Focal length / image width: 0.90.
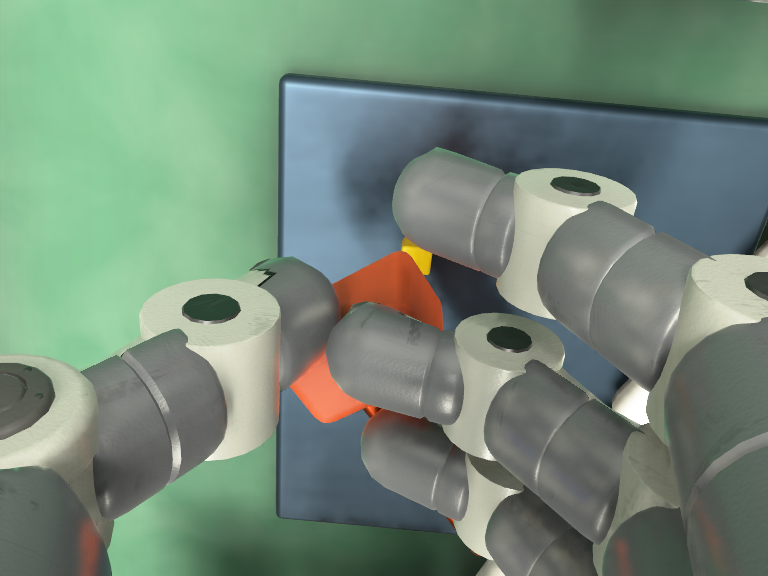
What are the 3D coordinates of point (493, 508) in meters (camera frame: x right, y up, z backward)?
(0.023, -0.046, -0.145)

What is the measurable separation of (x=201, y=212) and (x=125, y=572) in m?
0.199

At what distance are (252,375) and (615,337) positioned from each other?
6.3 centimetres

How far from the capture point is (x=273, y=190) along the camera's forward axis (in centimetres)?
23.5

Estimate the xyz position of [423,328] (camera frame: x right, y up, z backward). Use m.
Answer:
(0.008, -0.008, -0.135)

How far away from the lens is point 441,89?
211 millimetres

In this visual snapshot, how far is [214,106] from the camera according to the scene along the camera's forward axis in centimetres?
22.2

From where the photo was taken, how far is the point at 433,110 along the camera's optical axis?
211 millimetres

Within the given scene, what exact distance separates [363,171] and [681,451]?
16.0 cm

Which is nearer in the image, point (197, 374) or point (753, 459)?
point (753, 459)

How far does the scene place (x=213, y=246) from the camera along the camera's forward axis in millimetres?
246

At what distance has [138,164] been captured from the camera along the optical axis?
232 mm

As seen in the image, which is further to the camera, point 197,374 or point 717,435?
point 197,374

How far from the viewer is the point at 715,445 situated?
7.1 centimetres

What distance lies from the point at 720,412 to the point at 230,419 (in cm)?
8.4

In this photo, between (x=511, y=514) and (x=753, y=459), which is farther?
(x=511, y=514)

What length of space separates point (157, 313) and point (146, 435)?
0.087 feet

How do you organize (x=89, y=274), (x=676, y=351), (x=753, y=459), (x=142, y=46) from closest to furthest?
(x=753, y=459) → (x=676, y=351) → (x=142, y=46) → (x=89, y=274)

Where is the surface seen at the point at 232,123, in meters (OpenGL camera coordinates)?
(-0.049, 0.053, -0.224)

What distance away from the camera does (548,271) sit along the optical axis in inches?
4.48

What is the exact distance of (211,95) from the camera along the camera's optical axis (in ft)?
0.722

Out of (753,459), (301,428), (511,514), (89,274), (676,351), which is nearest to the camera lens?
(753,459)

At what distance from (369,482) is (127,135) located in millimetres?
164
